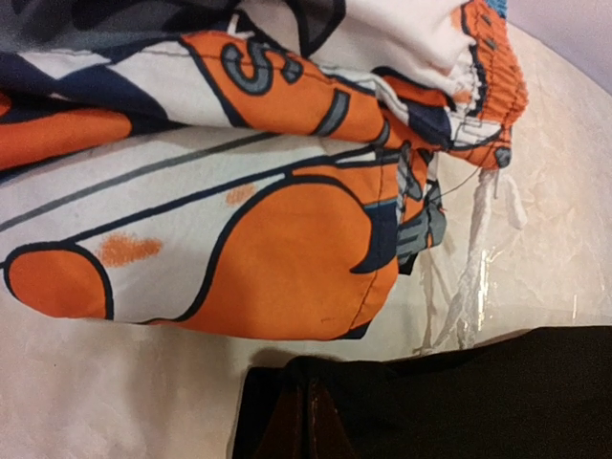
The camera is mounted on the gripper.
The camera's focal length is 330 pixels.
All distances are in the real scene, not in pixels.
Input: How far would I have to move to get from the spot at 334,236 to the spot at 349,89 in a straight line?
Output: ~43 mm
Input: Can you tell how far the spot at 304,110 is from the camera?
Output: It's roughly 79 mm from the lens.
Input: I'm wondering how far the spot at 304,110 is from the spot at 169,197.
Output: roughly 41 mm
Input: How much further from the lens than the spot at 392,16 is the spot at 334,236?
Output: About 29 mm.
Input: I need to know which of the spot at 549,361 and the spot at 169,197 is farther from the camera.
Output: It's the spot at 549,361.
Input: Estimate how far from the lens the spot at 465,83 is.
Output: Approximately 87 mm.
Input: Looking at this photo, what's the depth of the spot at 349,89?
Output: It's about 84 mm away.
